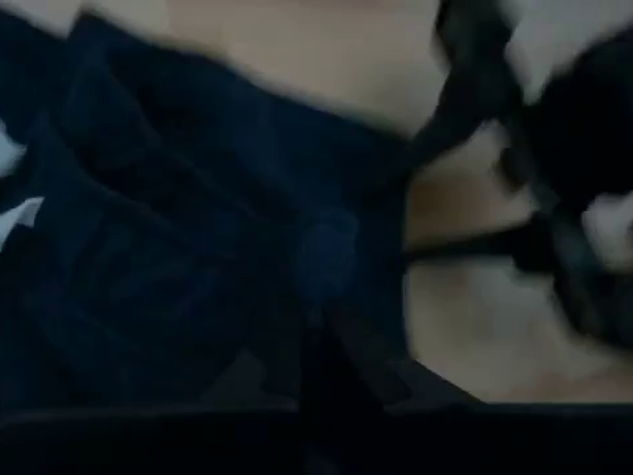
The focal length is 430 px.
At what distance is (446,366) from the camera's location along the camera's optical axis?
23.8 cm

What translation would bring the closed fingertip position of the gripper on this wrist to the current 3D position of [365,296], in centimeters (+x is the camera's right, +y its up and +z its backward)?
(2.4, -1.0, -11.0)

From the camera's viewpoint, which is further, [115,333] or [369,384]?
[115,333]

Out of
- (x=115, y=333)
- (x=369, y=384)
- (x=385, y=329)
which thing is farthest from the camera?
(x=385, y=329)

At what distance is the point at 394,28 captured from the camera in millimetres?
273

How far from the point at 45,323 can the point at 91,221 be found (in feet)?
0.146

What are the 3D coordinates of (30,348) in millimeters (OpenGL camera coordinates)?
(-109, -42, -153)

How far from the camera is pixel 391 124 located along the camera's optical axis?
0.256 m

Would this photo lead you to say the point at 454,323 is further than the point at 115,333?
Yes

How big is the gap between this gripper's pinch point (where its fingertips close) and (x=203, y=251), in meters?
0.093

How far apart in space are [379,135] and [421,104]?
4.6 cm

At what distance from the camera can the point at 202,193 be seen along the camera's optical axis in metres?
0.195

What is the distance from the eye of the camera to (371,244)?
22.8cm

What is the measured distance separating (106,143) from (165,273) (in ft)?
0.212

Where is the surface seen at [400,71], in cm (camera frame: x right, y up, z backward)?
(5.1, 10.2, -26.7)

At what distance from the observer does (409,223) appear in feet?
0.816

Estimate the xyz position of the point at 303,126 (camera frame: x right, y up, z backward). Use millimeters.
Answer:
(-7, 60, -229)

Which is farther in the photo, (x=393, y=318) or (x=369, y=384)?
(x=393, y=318)

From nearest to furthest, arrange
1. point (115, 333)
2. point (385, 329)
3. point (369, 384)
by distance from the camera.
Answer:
point (369, 384), point (115, 333), point (385, 329)

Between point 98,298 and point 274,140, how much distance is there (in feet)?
0.372

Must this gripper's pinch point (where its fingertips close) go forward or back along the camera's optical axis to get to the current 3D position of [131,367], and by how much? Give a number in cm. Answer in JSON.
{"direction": "forward", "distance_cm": 5.0}

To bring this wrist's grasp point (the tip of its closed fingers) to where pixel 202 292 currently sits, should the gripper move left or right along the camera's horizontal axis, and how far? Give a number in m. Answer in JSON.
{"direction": "left", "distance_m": 0.050}

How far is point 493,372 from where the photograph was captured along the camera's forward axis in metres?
0.250

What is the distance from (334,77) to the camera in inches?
9.67

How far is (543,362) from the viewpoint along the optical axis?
10.50 inches

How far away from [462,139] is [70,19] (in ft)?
0.632

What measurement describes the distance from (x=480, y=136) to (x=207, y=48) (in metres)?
0.179
